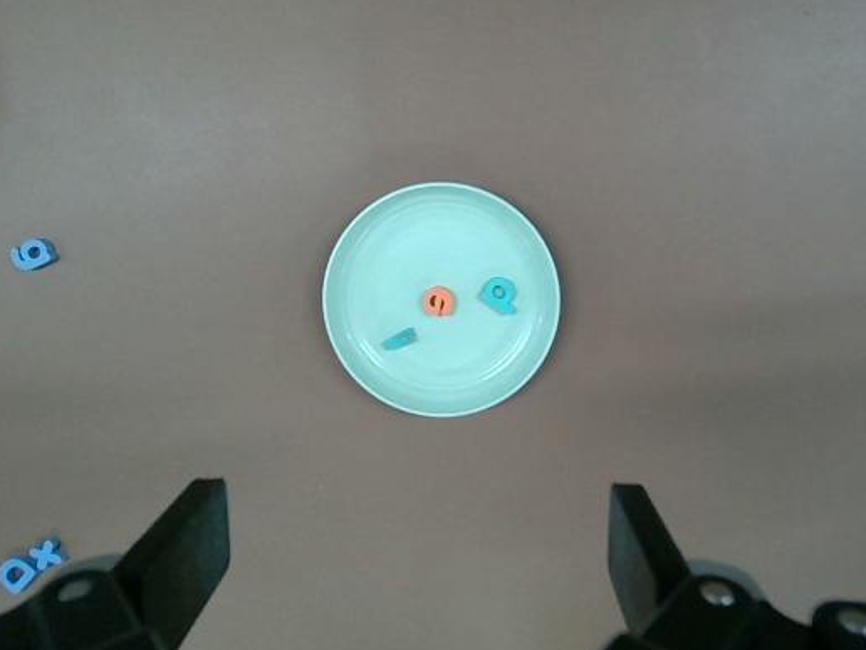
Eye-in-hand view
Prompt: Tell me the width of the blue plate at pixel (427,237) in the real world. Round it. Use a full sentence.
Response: The true width of the blue plate at pixel (427,237) is 20 centimetres.

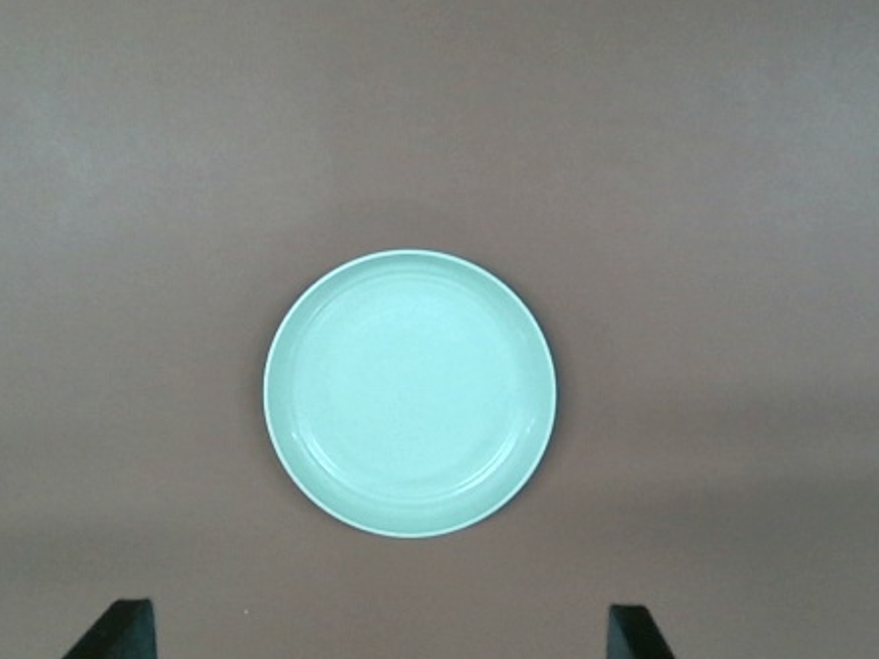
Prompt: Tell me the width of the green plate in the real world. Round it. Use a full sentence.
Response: The true width of the green plate is 20 centimetres.

